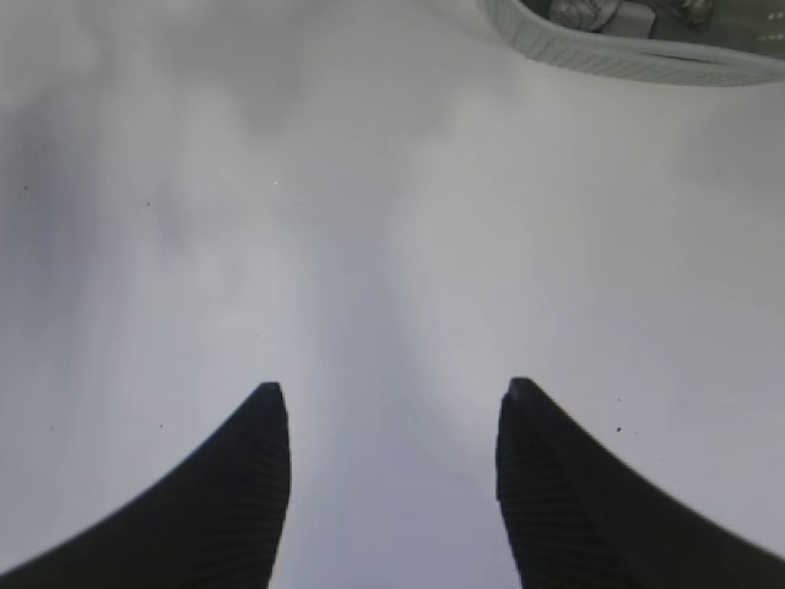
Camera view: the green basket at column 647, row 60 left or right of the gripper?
right
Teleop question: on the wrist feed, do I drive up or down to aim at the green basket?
up
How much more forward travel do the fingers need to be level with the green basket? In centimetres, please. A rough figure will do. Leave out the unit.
12
